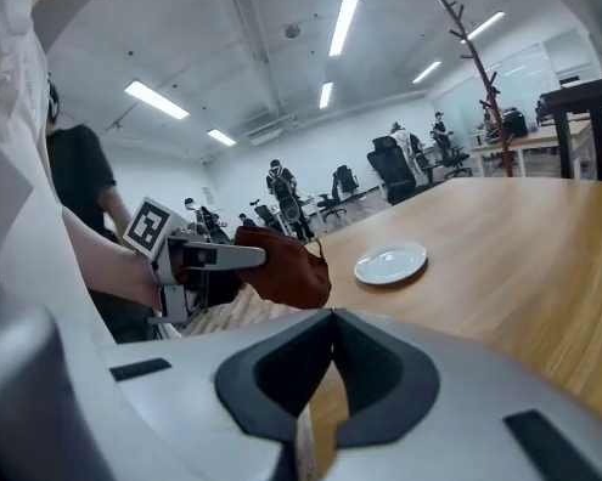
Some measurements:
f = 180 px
- Of point (220, 107) and point (456, 243), which is a longer way from the camera?
- point (220, 107)
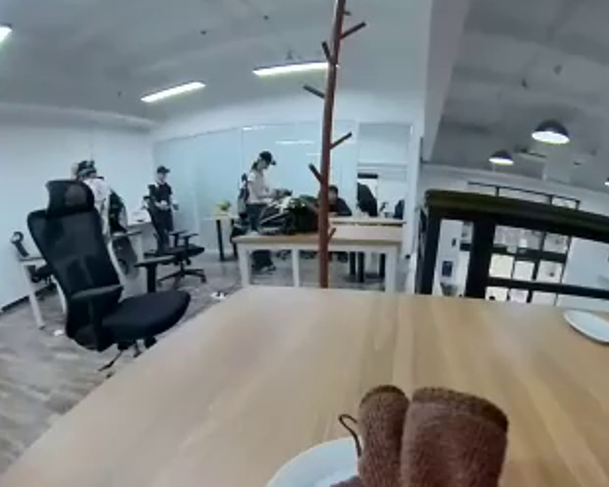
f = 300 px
- Of point (340, 132) and point (551, 75), which is a longer way from the camera?
- point (340, 132)
